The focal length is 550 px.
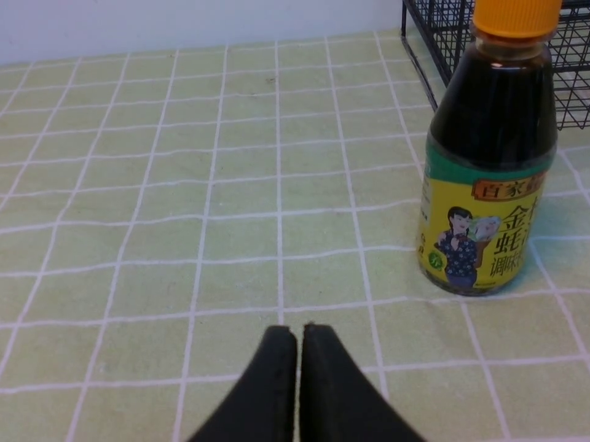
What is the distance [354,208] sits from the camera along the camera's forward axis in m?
0.36

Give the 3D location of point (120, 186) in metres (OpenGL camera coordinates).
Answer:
(-0.124, 0.024, -0.393)

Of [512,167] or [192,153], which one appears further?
[192,153]

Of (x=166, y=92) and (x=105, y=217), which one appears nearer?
(x=105, y=217)

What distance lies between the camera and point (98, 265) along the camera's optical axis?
0.33m

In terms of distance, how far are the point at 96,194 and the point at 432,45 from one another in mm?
279

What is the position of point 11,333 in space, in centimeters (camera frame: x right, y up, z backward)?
(-15.3, -6.1, -29.9)

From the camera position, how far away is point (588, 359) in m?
0.27

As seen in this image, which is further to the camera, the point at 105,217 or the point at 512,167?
the point at 105,217

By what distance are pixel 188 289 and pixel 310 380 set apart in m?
0.23

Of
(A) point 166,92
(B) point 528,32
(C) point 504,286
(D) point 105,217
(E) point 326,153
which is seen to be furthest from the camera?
(A) point 166,92

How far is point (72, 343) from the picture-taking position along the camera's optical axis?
292 millimetres

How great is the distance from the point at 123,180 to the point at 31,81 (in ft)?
0.67

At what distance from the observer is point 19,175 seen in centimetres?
40.9

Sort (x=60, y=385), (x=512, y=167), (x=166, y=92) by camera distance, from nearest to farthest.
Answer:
(x=512, y=167) < (x=60, y=385) < (x=166, y=92)

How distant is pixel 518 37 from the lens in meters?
0.22

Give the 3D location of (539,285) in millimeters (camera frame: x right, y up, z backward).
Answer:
(132, -35, -304)

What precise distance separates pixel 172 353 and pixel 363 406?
0.22 meters

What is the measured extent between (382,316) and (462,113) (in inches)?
4.44

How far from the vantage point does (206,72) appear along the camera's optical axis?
517 millimetres

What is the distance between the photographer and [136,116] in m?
0.47

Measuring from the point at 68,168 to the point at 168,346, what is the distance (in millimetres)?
194

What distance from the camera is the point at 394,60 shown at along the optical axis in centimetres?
51.1
